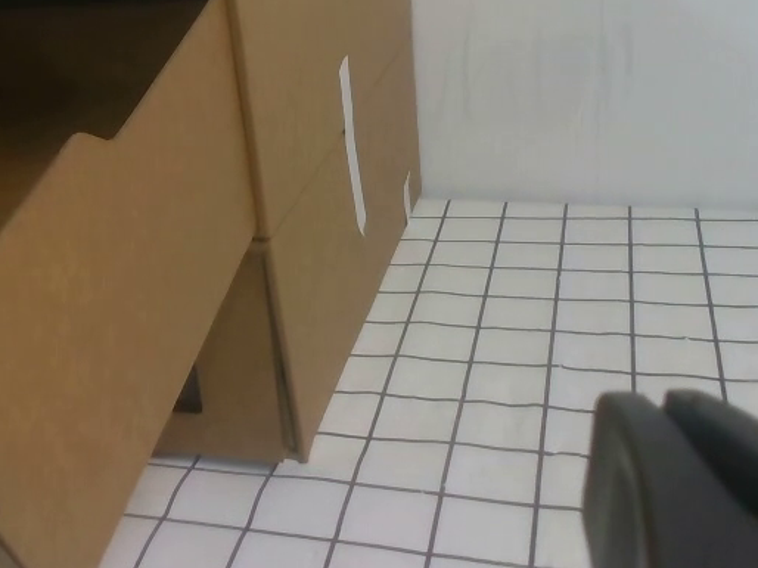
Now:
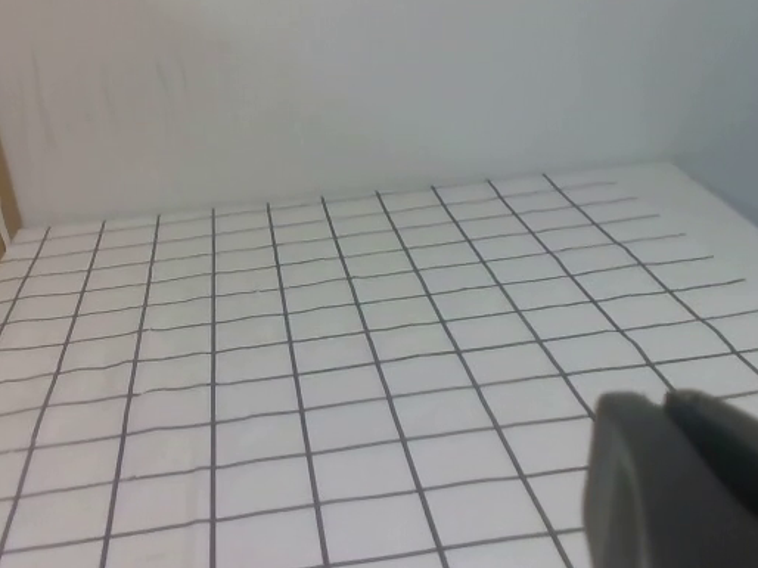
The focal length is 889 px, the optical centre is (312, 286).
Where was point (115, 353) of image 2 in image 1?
[523, 389]
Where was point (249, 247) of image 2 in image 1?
[675, 270]
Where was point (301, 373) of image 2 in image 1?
hidden
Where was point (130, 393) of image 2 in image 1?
[541, 449]
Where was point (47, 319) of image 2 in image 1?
[450, 325]
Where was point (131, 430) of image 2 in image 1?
[544, 502]
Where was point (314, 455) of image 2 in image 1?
out of view
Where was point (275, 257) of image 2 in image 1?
[706, 292]
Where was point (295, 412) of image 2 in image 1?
hidden
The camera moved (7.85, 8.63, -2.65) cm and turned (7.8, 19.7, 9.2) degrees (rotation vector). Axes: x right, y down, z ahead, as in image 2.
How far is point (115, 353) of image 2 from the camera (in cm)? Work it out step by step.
In image 1: (523, 389)
Lens distortion: small
With the camera's turn undone = (523, 389) rotated by (-7.8, -19.7, -9.2) degrees = (239, 500)
Disparity in y = 500 − 353 = 147 px
Pixels from centre = 500 − 286 = 214 px
Depth = (focal length × move down − pixels from centre × move ahead) ÷ disparity = (889 × 8.63 − 214 × (-2.65)) ÷ 147 = (7672.07 − (-567.1)) ÷ 147 = 8239.17 ÷ 147 = 56.0 cm
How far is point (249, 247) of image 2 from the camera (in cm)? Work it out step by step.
In image 1: (675, 270)
Lens distortion: small
With the camera's turn undone = (675, 270) rotated by (-7.8, -19.7, -9.2) degrees = (355, 359)
Disparity in y = 359 − 247 = 112 px
Pixels from centre = 359 − 286 = 73 px
Depth = (focal length × move down − pixels from centre × move ahead) ÷ disparity = (889 × 8.63 − 73 × (-2.65)) ÷ 112 = (7672.07 − (-193.45)) ÷ 112 = 7865.52 ÷ 112 = 70.2 cm
